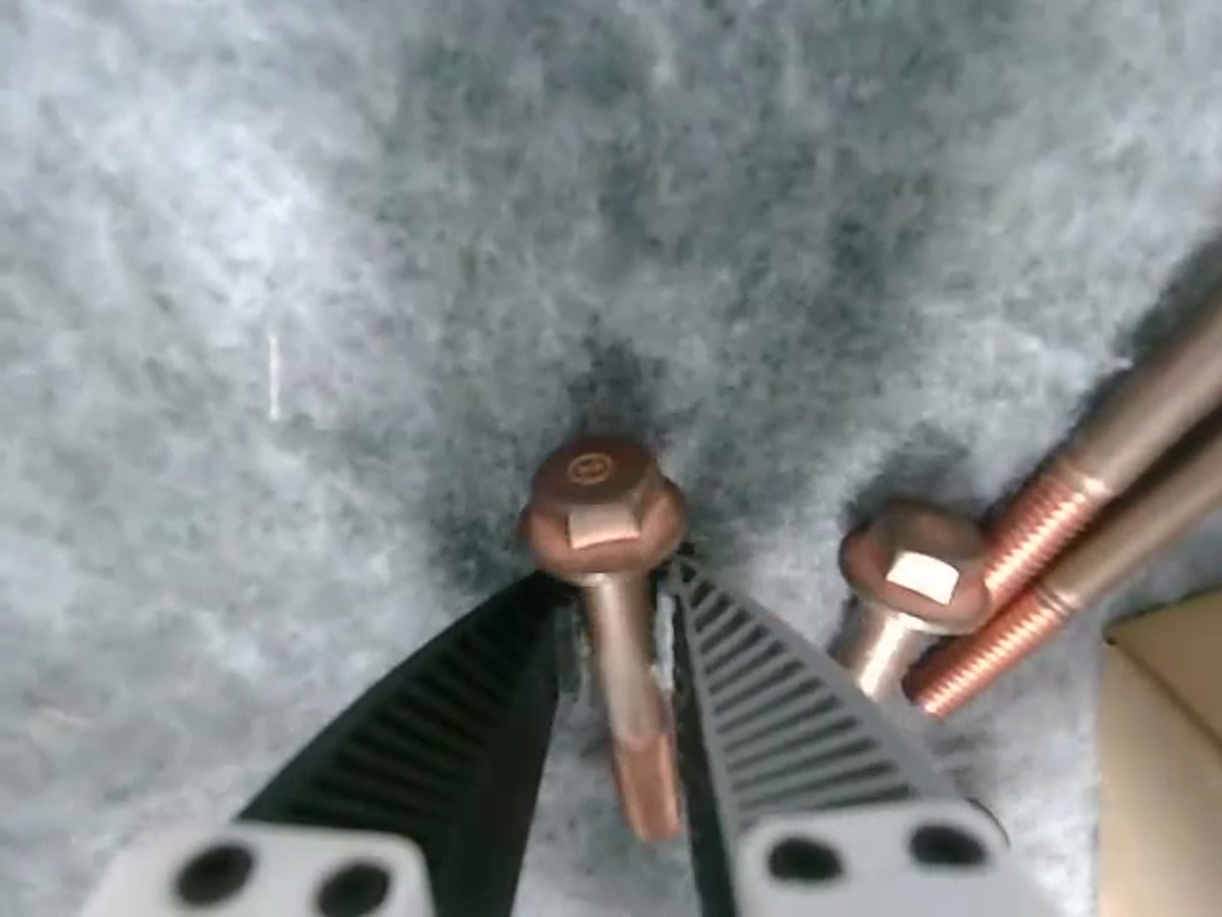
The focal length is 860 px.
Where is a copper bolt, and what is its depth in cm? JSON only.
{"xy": [913, 564], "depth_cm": 11.2}
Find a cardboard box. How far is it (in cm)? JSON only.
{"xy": [1159, 692], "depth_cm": 13.0}
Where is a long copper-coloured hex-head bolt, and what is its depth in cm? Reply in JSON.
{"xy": [1159, 514], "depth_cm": 11.9}
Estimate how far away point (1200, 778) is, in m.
0.123
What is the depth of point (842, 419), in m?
0.113
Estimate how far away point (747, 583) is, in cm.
12.3
